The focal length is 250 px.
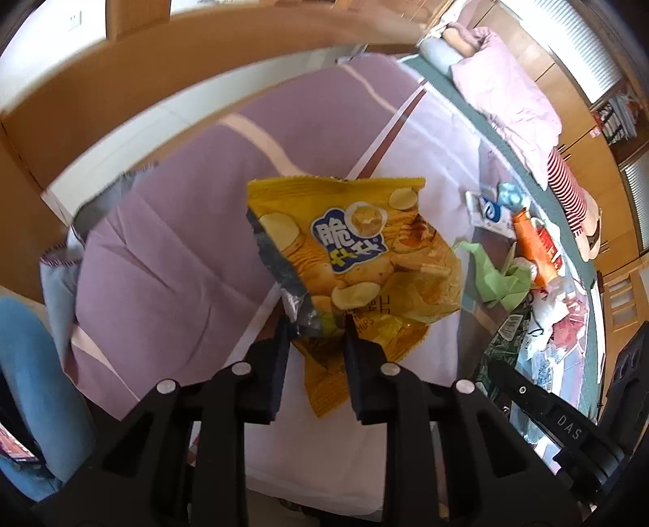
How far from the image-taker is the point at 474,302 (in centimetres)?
20.8

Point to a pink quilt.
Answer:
(511,97)

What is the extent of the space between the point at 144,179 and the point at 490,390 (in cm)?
28.3

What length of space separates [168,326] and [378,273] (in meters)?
0.110

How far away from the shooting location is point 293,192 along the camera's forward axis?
0.352 feet

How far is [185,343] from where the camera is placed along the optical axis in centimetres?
11.4

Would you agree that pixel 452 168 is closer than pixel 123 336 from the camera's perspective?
No

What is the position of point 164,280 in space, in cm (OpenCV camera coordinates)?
(-8.0, 1.0, 11.6)

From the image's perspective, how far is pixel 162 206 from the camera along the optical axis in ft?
0.402

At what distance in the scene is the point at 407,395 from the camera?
0.210 feet

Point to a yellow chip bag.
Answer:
[360,251]

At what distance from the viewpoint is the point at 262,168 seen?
164 millimetres

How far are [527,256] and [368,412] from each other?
0.325m

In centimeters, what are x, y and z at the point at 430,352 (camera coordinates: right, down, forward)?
(9.0, 7.1, 16.9)

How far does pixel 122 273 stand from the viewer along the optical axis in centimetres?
10.6

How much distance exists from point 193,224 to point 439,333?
0.193 metres

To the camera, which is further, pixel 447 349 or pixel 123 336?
pixel 447 349

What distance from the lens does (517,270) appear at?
0.202m

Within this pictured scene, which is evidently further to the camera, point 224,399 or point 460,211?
point 460,211

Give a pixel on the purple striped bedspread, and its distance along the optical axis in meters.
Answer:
(175,259), 0.121 meters
